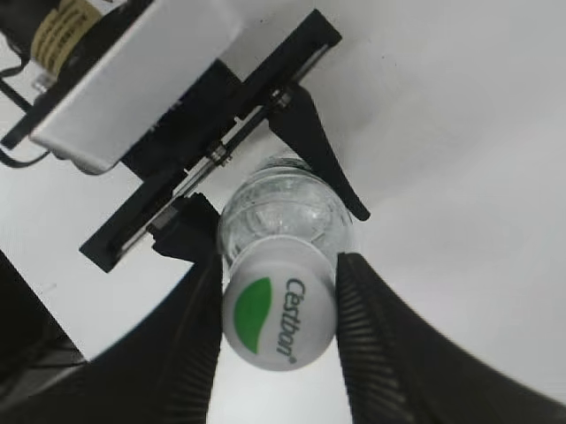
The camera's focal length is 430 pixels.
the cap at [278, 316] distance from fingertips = 9mm
